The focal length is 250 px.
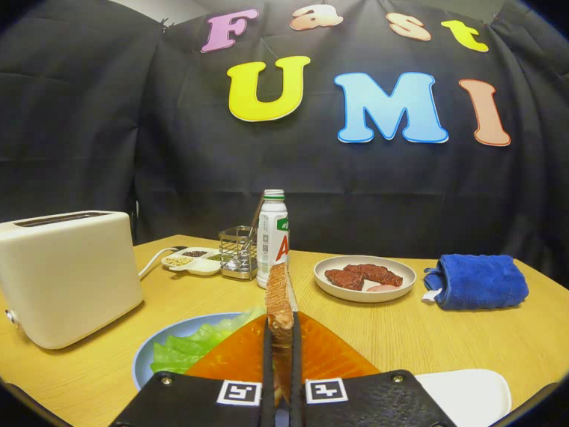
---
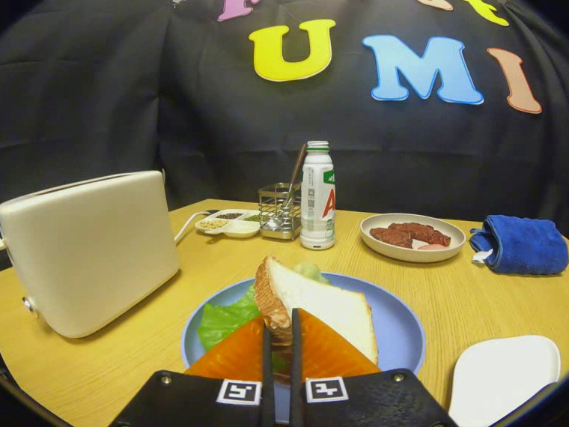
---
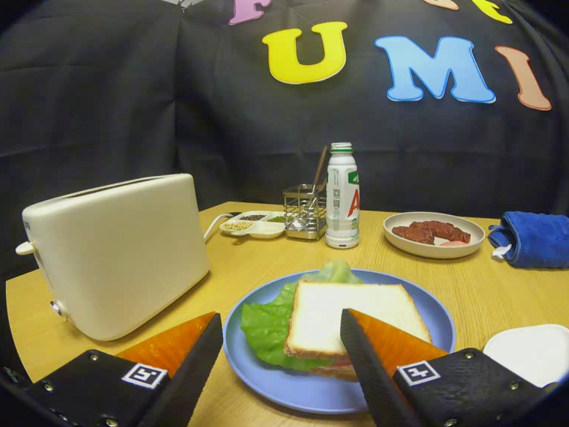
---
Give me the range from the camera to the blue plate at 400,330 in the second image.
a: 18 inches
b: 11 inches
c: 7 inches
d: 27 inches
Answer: c: 7 inches
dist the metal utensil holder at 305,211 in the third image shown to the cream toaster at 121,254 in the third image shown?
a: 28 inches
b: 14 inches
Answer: b: 14 inches
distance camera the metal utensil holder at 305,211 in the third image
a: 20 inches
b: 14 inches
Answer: a: 20 inches
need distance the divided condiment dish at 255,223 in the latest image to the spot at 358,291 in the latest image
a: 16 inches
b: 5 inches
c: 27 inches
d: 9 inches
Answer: a: 16 inches
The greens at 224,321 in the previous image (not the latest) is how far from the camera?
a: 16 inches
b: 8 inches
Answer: b: 8 inches
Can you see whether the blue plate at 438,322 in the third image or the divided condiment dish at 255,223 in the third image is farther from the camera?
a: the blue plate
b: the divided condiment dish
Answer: b: the divided condiment dish
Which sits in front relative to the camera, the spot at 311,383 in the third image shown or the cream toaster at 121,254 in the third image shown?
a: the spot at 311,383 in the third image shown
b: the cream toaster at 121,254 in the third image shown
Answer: a: the spot at 311,383 in the third image shown
